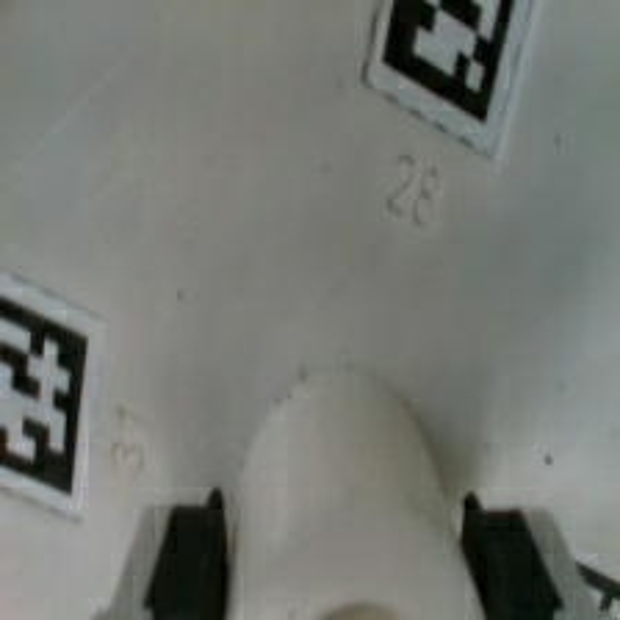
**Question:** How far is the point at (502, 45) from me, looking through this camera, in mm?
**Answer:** 77 millimetres.

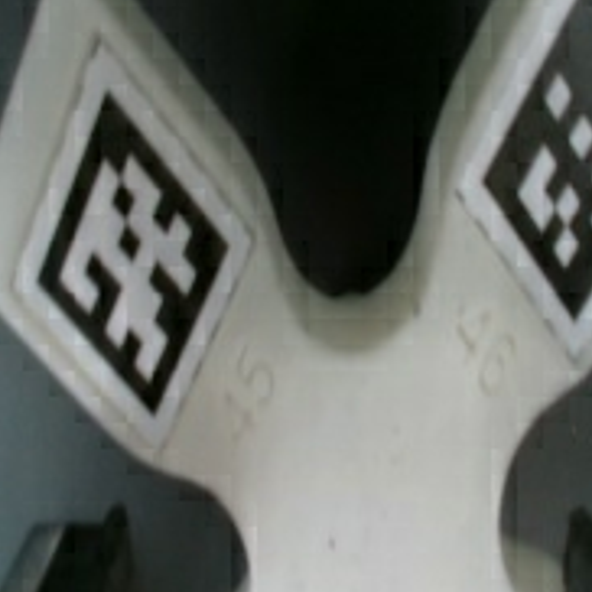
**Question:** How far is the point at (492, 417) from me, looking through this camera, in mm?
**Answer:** 76 millimetres.

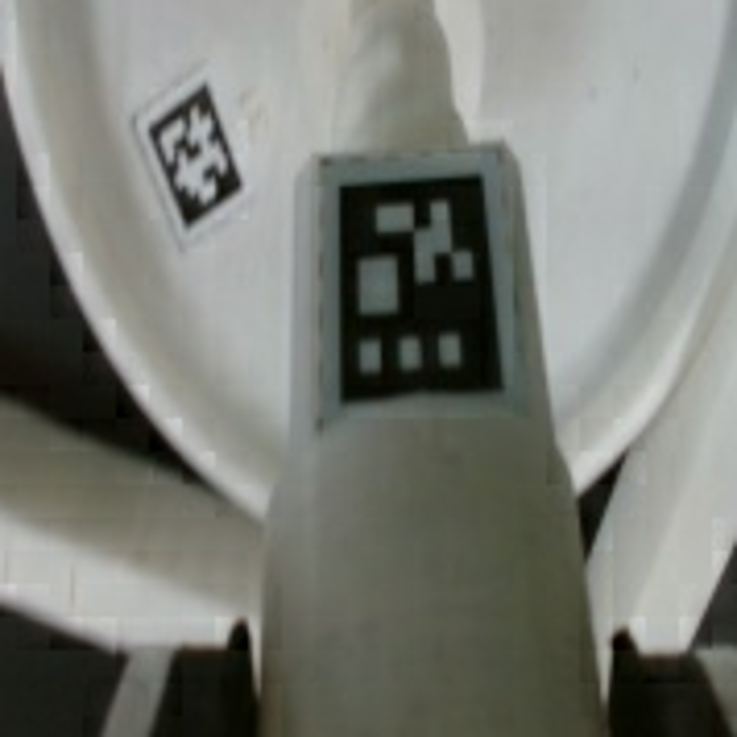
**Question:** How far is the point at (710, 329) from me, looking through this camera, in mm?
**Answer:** 184 millimetres.

